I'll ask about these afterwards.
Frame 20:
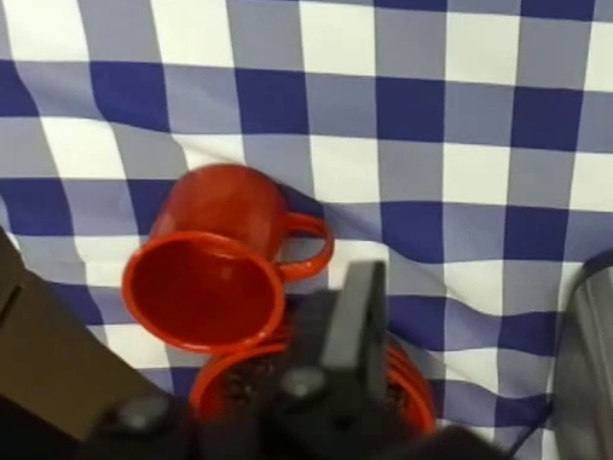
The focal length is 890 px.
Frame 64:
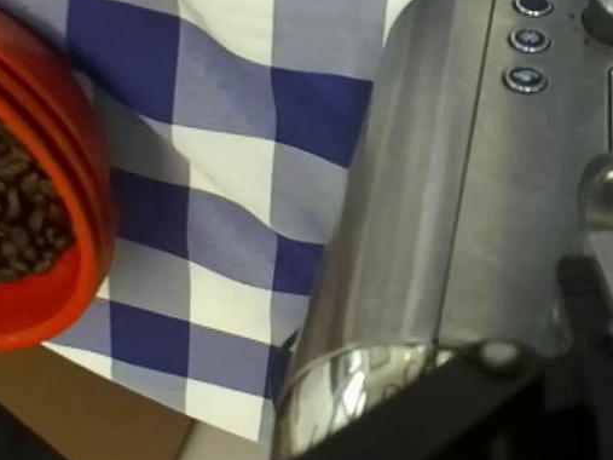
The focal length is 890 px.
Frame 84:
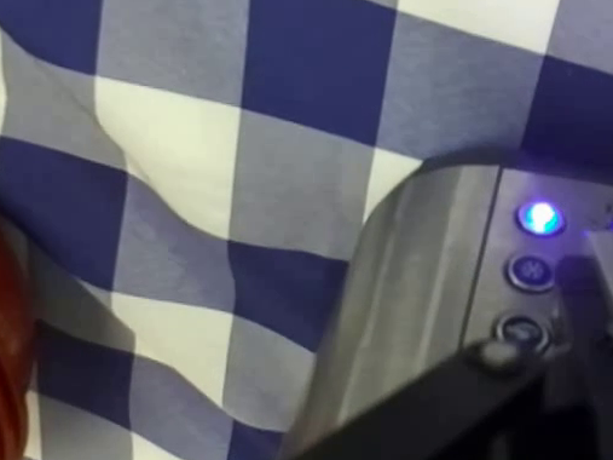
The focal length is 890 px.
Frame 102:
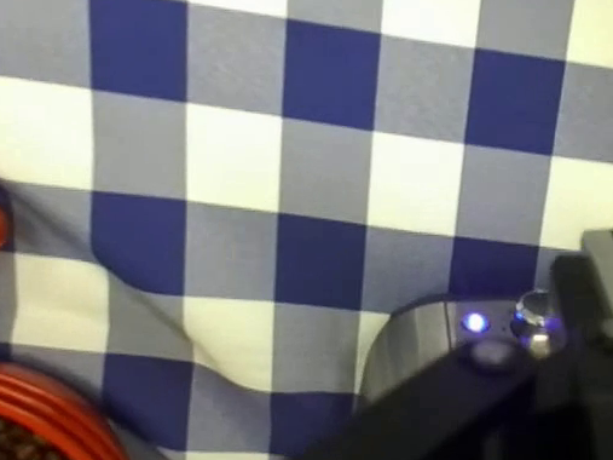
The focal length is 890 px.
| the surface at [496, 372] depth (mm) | 115 |
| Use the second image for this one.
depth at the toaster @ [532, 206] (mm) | 203 |
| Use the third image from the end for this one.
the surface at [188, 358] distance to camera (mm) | 475 |
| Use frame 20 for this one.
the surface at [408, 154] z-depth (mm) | 539 |
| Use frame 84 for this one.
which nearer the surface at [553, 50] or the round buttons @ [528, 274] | round buttons @ [528, 274] |
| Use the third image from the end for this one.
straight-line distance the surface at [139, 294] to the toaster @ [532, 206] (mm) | 284 |
